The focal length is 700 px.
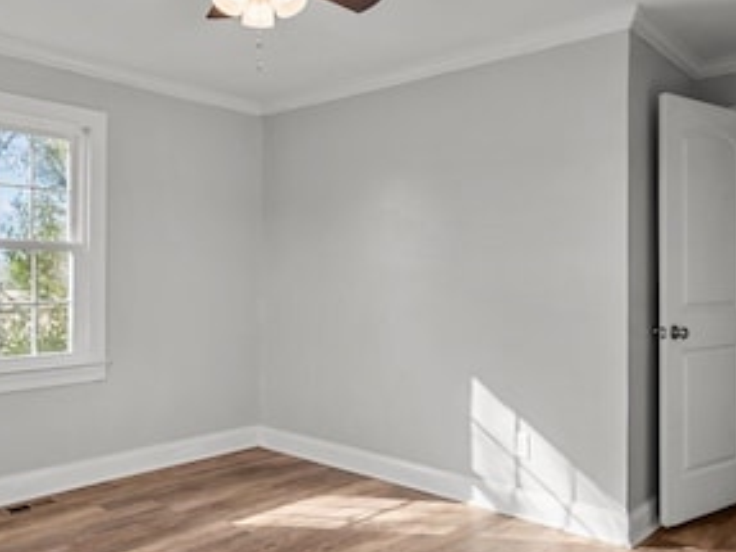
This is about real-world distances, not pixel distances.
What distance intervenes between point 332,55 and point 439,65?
2.02 ft

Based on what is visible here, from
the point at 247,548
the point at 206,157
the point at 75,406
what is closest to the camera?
the point at 247,548

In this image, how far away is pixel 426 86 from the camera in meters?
4.16

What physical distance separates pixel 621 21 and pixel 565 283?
1250 mm

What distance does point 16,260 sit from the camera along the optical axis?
3.71 m

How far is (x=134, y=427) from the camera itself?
13.9 feet

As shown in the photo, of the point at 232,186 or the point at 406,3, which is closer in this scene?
the point at 406,3

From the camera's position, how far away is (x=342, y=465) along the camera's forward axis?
4529 millimetres

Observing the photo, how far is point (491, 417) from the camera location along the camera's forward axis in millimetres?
3873

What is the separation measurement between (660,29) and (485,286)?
1.52m

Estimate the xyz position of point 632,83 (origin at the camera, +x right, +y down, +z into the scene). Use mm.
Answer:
(1222, -906, 3463)

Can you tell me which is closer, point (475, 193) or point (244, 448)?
point (475, 193)

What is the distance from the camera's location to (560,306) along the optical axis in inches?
143

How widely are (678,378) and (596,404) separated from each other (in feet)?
1.51

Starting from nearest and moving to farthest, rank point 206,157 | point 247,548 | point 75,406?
point 247,548
point 75,406
point 206,157

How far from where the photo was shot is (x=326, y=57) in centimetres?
400

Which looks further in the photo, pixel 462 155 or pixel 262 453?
pixel 262 453

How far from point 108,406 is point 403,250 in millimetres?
2004

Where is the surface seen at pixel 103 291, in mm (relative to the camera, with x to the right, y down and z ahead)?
(-1579, 91, 4037)

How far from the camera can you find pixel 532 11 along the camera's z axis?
11.1ft

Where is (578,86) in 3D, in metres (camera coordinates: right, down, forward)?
(1.01, -0.93, 3.58)

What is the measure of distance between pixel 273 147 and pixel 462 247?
174 cm

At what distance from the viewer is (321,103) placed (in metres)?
4.67
